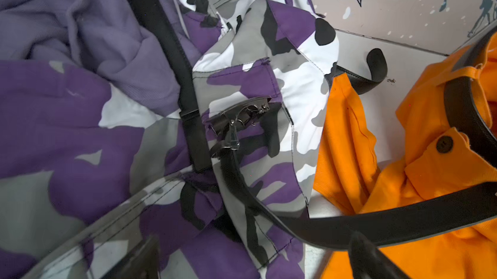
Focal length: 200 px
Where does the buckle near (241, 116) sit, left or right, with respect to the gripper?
Left
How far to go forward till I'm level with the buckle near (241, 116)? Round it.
13 centimetres
